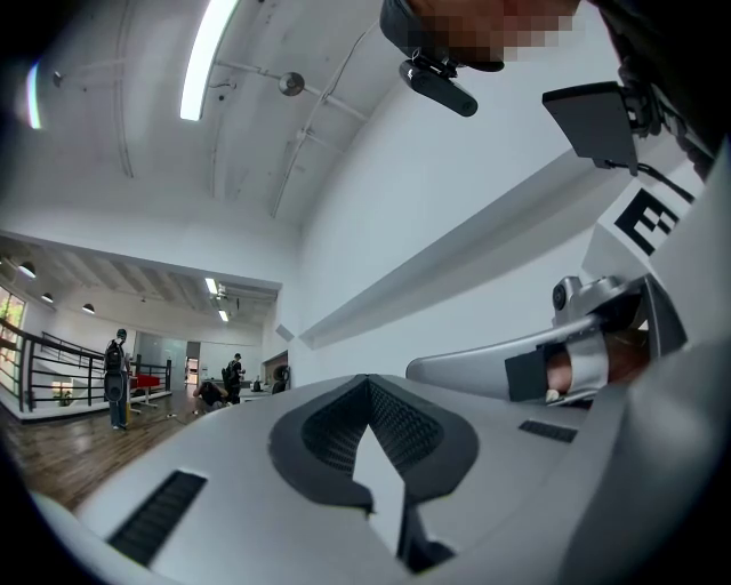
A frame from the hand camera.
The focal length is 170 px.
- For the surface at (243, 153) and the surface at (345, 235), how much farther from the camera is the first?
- 0.9 feet.
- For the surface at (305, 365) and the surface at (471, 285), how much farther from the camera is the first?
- 3.7 feet.
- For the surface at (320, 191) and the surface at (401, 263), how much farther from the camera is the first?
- 4.2 feet.
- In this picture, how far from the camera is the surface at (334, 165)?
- 5.5 feet.
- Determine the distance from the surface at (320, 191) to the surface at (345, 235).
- 4.2 feet.
